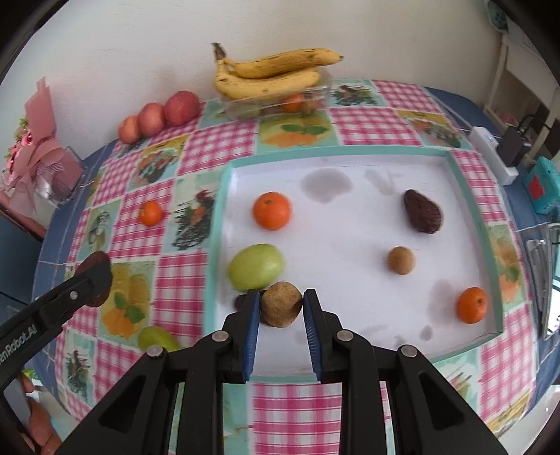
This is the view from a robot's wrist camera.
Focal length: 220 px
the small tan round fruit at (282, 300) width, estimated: 2.6 cm
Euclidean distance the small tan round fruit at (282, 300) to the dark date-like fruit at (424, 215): 16.1 cm
